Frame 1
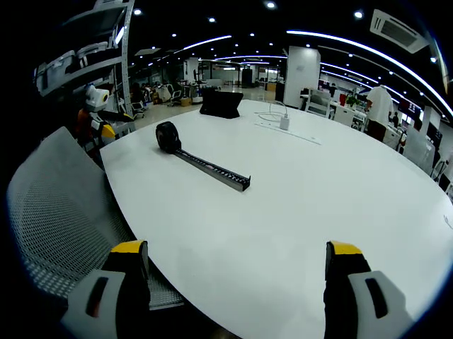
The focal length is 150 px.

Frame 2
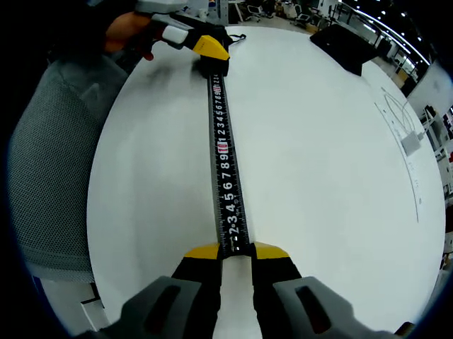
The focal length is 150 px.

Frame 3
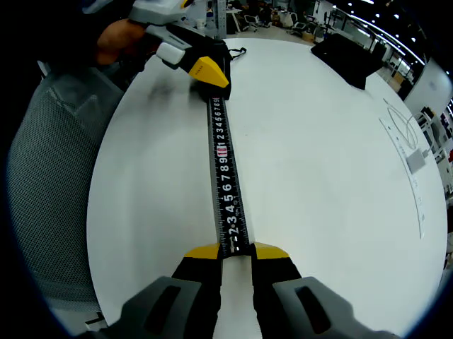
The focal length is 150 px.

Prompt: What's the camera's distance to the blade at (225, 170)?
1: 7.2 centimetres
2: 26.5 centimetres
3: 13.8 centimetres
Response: 3

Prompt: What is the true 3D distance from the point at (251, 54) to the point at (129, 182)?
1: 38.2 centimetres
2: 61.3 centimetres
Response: 1

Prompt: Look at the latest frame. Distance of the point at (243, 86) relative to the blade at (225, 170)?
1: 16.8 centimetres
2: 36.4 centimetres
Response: 1

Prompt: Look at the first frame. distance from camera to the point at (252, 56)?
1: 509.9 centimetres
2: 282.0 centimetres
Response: 1

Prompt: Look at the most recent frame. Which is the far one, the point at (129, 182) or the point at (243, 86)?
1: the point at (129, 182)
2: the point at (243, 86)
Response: 2

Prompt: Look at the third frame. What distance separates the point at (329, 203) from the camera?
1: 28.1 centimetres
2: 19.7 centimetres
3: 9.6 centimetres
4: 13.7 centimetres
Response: 4

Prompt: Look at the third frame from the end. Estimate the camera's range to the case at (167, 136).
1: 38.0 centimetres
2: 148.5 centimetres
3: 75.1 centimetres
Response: 1

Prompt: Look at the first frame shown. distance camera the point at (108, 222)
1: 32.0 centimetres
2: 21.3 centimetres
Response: 2

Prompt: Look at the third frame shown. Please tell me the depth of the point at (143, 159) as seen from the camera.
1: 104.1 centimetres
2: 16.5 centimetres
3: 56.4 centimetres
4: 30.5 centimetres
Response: 2

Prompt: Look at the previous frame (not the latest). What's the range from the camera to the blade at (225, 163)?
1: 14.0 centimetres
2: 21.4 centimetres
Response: 1

